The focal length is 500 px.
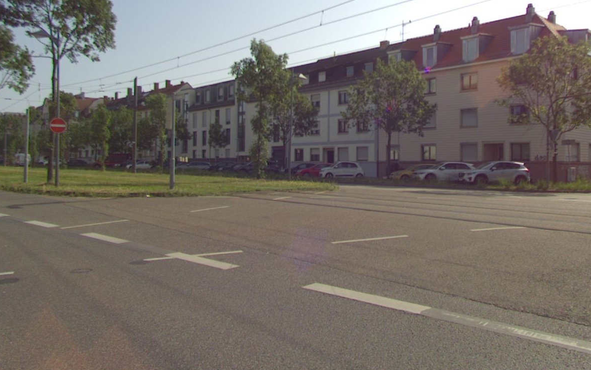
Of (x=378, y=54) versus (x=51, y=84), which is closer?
(x=51, y=84)

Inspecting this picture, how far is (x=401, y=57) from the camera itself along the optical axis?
51566mm

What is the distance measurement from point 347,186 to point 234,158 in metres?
33.2

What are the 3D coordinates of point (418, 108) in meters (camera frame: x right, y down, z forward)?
(9.45, -5.69, 37.19)

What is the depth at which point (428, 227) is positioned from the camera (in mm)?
11618

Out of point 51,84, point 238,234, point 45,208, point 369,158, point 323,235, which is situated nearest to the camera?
point 323,235

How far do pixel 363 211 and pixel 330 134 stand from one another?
39.6m

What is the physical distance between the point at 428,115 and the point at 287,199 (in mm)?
18764

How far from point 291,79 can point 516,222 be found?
1849cm

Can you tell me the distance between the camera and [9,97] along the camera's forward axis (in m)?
33.9

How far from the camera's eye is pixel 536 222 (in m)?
12.4

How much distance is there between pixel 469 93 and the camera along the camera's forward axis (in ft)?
138

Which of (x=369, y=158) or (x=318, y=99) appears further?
(x=318, y=99)

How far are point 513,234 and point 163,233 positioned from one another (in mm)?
7956

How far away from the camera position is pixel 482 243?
29.8 feet

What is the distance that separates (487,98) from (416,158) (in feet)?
28.9

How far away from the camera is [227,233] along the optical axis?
38.5 ft

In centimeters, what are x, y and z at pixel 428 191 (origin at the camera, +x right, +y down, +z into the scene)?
(828, 43, 3059)

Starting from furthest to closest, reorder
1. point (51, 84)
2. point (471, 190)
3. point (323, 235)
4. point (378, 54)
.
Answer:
point (378, 54) > point (471, 190) > point (51, 84) > point (323, 235)

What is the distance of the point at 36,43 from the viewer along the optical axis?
23.2m

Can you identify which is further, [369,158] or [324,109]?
[324,109]

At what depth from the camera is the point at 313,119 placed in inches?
1868

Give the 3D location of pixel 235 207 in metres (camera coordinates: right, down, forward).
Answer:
(-2.15, 0.78, 18.55)
